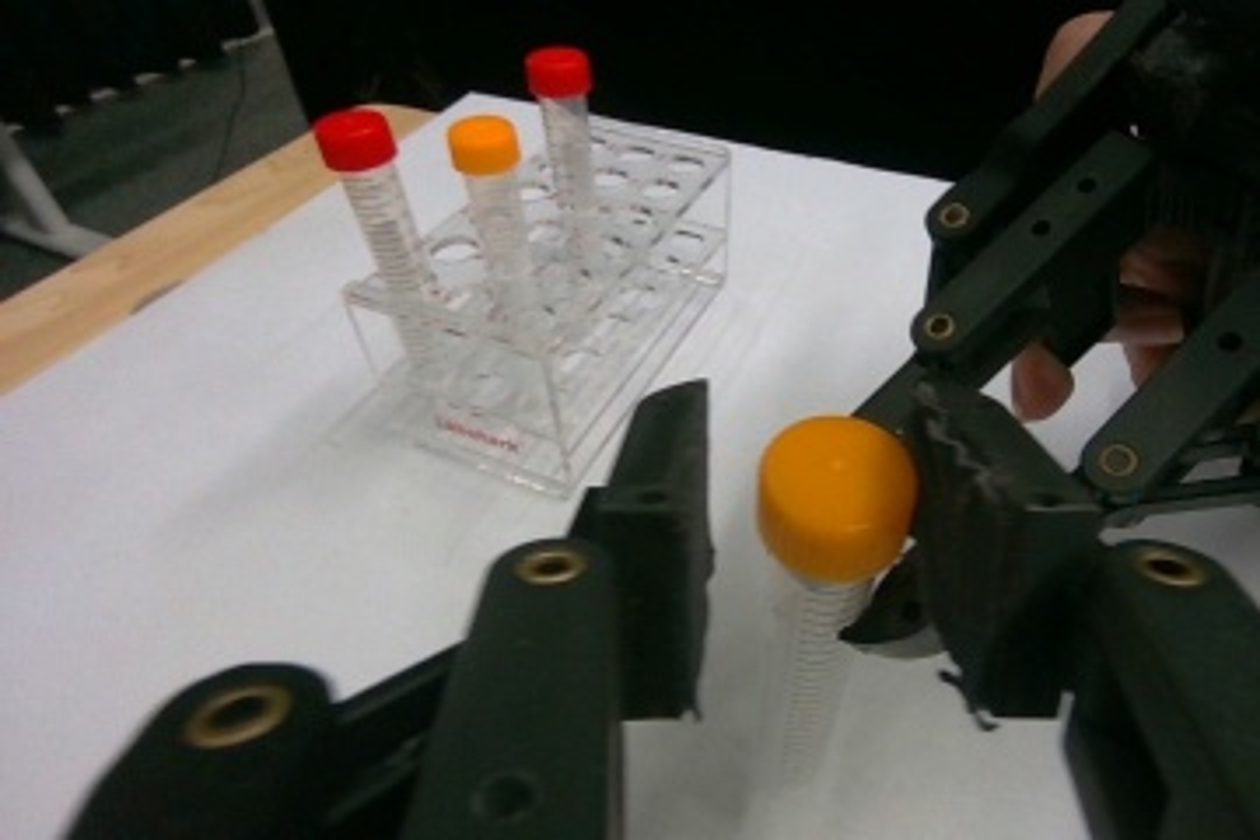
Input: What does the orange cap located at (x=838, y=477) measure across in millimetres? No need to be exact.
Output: 20 mm
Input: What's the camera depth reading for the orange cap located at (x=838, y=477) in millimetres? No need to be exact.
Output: 99 mm
